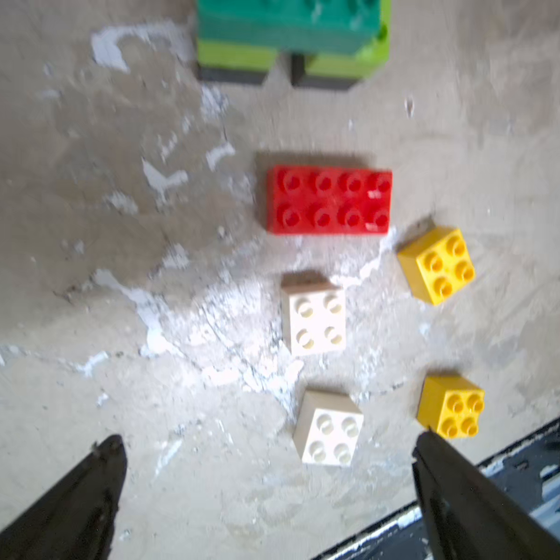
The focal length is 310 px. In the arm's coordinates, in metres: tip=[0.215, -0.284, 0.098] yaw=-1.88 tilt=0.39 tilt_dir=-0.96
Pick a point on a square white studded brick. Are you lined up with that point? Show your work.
Square white studded brick: at (332, 418)
Where the gripper would land: (239, 343)
Offset right in the image ≈ 0.050 m
Offset up in the image ≈ -0.041 m
Image right, in the arm's axes = (cos(yaw), sin(yaw)) = (cos(-1.88), sin(-1.88)) = (-0.304, -0.953)
Image up, in the arm's axes = (-sin(yaw), cos(yaw)) = (0.953, -0.304)
Move = offset right × image right + offset up × image up = 0.050 × (-0.304, -0.953) + (-0.041) × (0.953, -0.304) = (-0.054, -0.035) m
Goal = tip + move = (0.215, -0.284) + (-0.054, -0.035) = (0.161, -0.319) m
Length of the move = √((-0.054)² + (-0.035)²) = 0.064 m
Lined up (within 0.02 m)? 0.064 ≥ 0.02, so no
